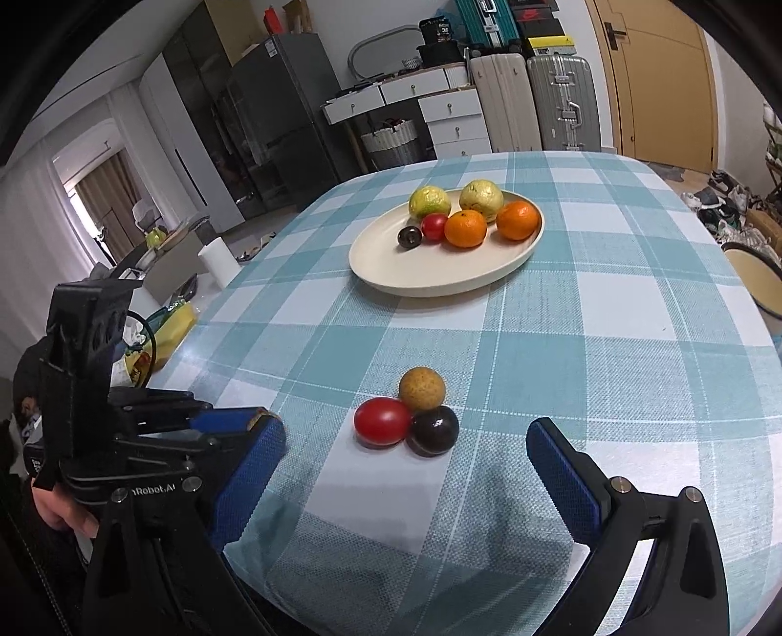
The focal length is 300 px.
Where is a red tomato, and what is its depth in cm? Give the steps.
Location: (381, 422)
Opposite edges: (352, 423), (410, 423)
Apparent size = 410 − 352 = 58 px
True size ≈ 3.3 cm
Depth = focal length × true size / apparent size = 300 × 3.3 / 58 = 17.1 cm
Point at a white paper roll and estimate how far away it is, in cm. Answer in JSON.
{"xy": [217, 260], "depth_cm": 61.0}
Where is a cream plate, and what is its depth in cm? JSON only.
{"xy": [440, 289], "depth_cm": 21.9}
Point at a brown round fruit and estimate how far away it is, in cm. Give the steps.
Location: (422, 388)
Opposite edges: (400, 399), (442, 378)
Apparent size = √((442 − 400)² + (399 − 378)²) = 47 px
True size ≈ 2.7 cm
Depth = focal length × true size / apparent size = 300 × 2.7 / 47 = 17.2 cm
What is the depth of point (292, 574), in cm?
12.6
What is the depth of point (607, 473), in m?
0.118
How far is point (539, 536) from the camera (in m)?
0.111
